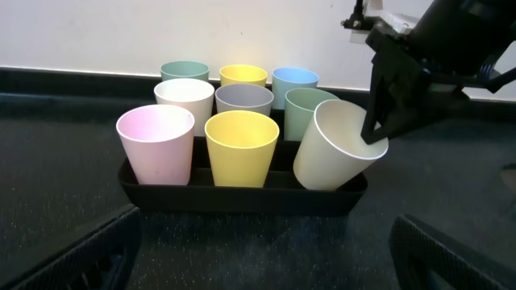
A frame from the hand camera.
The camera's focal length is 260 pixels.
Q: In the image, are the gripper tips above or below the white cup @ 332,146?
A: Below
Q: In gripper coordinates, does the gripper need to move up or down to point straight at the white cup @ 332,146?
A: Down
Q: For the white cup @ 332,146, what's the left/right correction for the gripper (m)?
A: 0.063 m to the right
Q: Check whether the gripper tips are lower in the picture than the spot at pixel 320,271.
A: No
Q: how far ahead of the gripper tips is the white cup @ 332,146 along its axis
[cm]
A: 14.4 cm
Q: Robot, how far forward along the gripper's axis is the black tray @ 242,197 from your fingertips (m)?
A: 0.142 m
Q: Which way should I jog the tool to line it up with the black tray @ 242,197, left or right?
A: Left
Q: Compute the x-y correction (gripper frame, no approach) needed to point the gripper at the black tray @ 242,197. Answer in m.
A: 0.020 m to the left, 0.091 m down
